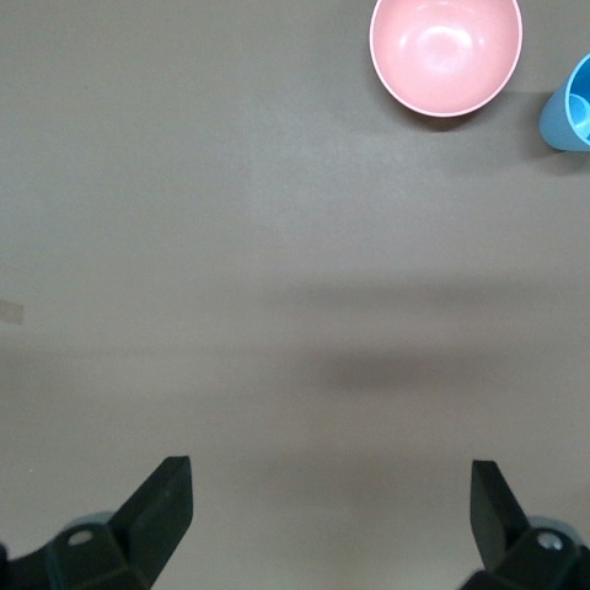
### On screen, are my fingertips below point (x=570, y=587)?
no

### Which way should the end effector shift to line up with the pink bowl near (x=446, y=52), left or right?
right

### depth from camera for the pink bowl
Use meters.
0.459m

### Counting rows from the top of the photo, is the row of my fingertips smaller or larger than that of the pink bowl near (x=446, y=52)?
larger

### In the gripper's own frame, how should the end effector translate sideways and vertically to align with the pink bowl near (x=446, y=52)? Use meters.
0.091m right; 0.261m up

